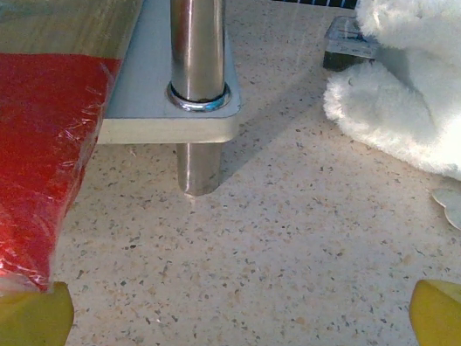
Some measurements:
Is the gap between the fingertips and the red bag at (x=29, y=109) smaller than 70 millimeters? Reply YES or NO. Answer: NO
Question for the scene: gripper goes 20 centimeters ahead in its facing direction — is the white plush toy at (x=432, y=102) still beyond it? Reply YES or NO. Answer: NO
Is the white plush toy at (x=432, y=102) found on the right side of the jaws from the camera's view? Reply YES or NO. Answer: YES
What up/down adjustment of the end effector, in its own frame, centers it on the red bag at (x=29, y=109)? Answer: 42 millimeters up
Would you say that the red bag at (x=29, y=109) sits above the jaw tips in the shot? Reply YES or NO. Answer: YES
